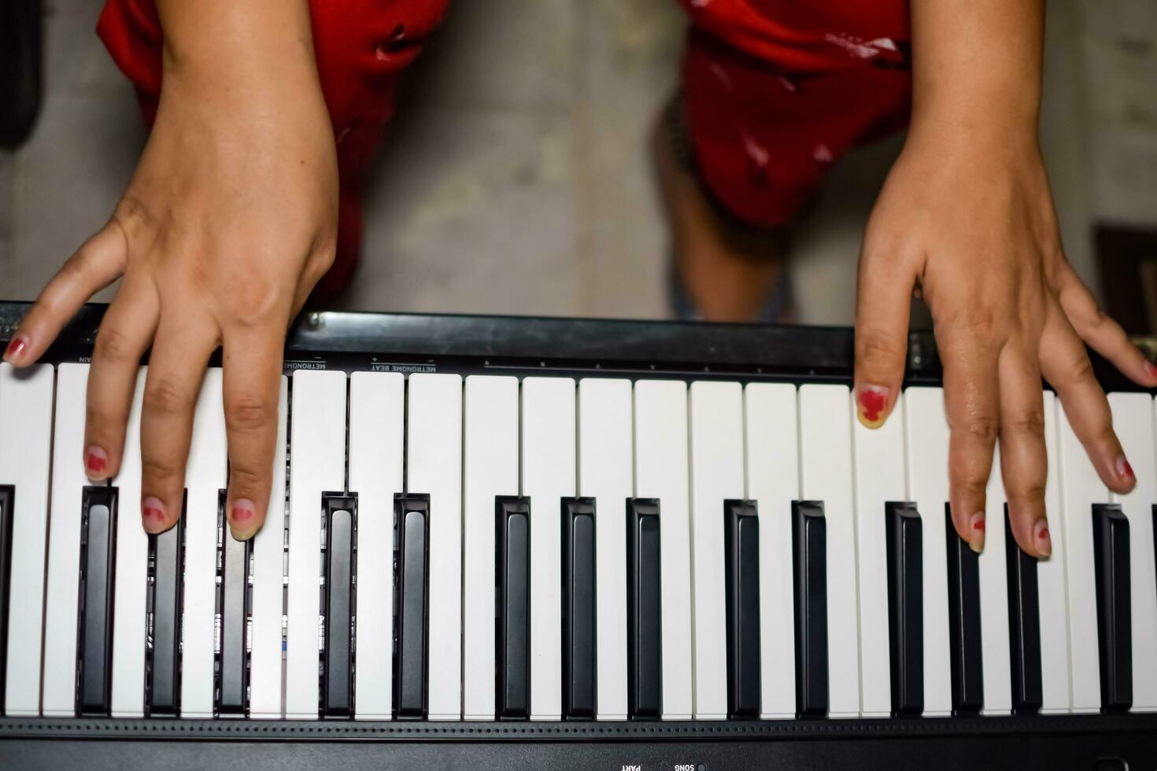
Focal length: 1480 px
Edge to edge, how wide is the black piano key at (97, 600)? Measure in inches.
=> About 0.5 inches.
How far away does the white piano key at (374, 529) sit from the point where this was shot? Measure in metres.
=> I'd say 0.585 metres.
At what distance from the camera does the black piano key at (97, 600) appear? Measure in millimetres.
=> Looks like 570 millimetres.
